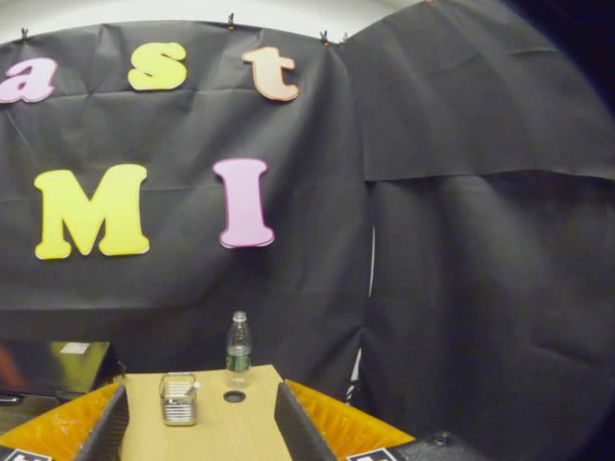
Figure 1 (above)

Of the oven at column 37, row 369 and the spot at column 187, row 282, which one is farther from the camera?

the spot at column 187, row 282

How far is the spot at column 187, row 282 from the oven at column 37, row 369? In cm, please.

51.5 centimeters

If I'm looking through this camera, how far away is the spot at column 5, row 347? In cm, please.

32.0 centimeters

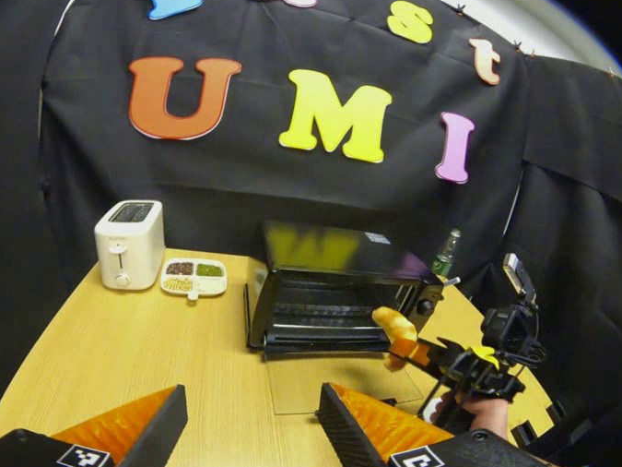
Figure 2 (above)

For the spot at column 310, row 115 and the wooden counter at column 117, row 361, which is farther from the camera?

the spot at column 310, row 115

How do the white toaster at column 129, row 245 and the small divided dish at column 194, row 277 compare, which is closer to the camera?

the white toaster

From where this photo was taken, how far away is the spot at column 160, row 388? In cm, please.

32.5 centimeters

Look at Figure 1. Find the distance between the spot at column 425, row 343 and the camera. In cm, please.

78.1 centimeters

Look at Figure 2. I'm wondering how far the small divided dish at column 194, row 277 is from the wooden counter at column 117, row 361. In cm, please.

29.2 centimeters

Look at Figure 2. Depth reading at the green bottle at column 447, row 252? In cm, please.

81.3 centimeters

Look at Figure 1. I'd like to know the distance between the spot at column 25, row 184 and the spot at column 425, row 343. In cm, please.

130.4 centimeters

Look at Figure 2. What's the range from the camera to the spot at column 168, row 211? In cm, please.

75.6 centimeters

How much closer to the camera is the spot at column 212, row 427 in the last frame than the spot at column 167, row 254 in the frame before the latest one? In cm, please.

48.8 centimeters

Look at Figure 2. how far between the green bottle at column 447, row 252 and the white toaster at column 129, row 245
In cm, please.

82.0 centimeters

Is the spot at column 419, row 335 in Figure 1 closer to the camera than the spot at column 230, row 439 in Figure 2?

no

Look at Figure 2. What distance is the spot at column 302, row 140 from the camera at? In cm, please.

81.6 centimeters

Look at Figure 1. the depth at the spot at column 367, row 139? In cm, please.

105.4 centimeters

